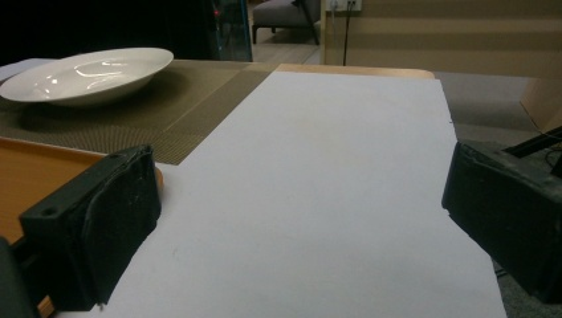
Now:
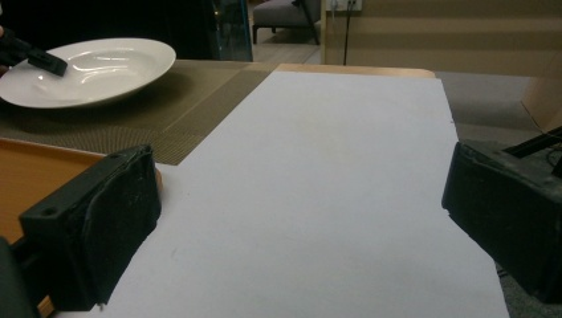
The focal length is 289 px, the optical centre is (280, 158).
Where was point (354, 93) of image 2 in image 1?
[354, 93]
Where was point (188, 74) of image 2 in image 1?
[188, 75]
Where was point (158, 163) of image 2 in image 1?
[159, 163]
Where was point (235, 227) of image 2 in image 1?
[235, 226]
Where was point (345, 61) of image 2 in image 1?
[344, 61]
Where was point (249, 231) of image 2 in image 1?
[249, 230]
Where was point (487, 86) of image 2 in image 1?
[486, 87]
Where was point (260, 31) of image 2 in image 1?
[260, 31]
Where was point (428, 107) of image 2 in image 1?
[427, 108]
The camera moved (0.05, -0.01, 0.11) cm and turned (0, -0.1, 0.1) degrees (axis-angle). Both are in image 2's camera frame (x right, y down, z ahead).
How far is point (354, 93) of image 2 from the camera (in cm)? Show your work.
Same point in image 1: (354, 93)
Lens distortion: small
With the camera's turn undone = (354, 93) rotated by (0, 0.1, -0.1) degrees = (354, 93)
Disparity in x = 354 - 354 = 0 px, too small to triangulate
Estimated depth ≈ 35.7 cm
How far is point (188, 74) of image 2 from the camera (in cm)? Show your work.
Same point in image 1: (188, 75)
Lens distortion: small
With the camera's turn undone = (188, 75) rotated by (0, 0.1, -0.1) degrees = (188, 75)
Disparity in y = 75 - 74 = 1 px, too small to triangulate
Estimated depth ≈ 46.4 cm
